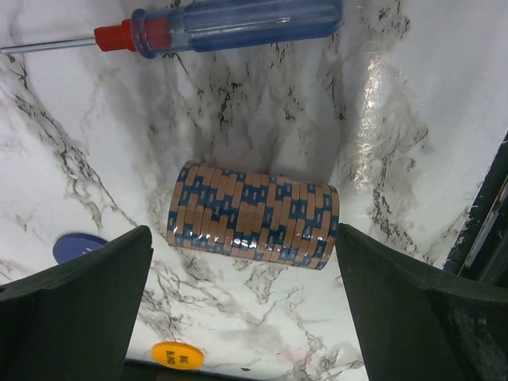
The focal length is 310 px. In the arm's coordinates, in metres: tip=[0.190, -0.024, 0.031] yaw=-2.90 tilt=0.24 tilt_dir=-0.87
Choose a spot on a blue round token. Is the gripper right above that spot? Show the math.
Blue round token: pixel (73, 245)
Going straight down, the gripper lands at: (244, 233)
Gap right in the picture ≈ -0.112 m
Gap up in the picture ≈ -0.038 m
Picture right, in the arm's axes = (cos(yaw), sin(yaw)) = (cos(-2.90), sin(-2.90)) = (-0.971, -0.239)
Picture up, in the arm's axes = (-sin(yaw), cos(yaw)) = (0.239, -0.971)
Move = gap right * picture right + gap up * picture up = -0.112 * (-0.971, -0.239) + (-0.038) * (0.239, -0.971) = (0.100, 0.064) m
Goal = tip + move = (0.190, -0.024) + (0.100, 0.064) = (0.290, 0.040) m
Distance to move = sqrt(0.100^2 + 0.064^2) = 0.119 m
Lined up (within 0.02 m)? 0.119 >= 0.02, so no
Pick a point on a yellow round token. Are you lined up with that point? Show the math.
Yellow round token: pixel (180, 356)
Going straight down, the gripper lands at: (244, 233)
Gap right in the picture ≈ -0.070 m
Gap up in the picture ≈ -0.191 m
Picture right, in the arm's axes = (cos(yaw), sin(yaw)) = (cos(-2.90), sin(-2.90)) = (-0.971, -0.239)
Picture up, in the arm's axes = (-sin(yaw), cos(yaw)) = (0.239, -0.971)
Move = gap right * picture right + gap up * picture up = -0.070 * (-0.971, -0.239) + (-0.191) * (0.239, -0.971) = (0.022, 0.202) m
Goal = tip + move = (0.190, -0.024) + (0.022, 0.202) = (0.212, 0.178) m
Distance to move = sqrt(0.022^2 + 0.202^2) = 0.203 m
Lined up (within 0.02 m)? 0.203 >= 0.02, so no
